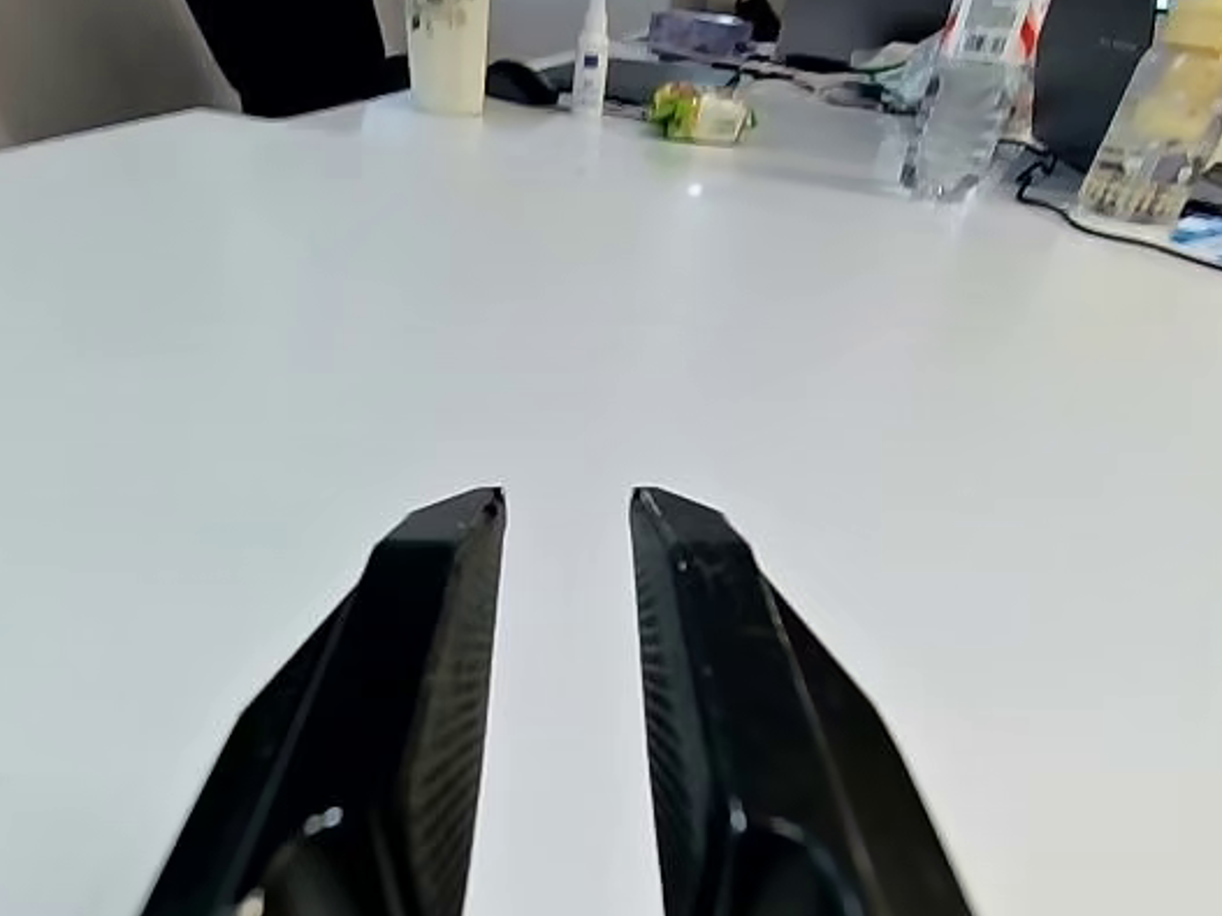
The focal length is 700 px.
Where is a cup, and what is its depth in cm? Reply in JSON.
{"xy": [448, 22], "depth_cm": 60.0}
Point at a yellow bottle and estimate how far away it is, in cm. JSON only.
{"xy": [1174, 82], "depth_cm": 51.5}
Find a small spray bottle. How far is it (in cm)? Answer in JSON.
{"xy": [592, 47], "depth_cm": 68.2}
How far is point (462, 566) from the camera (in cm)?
7.3
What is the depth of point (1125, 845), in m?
0.139
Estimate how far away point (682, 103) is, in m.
0.657
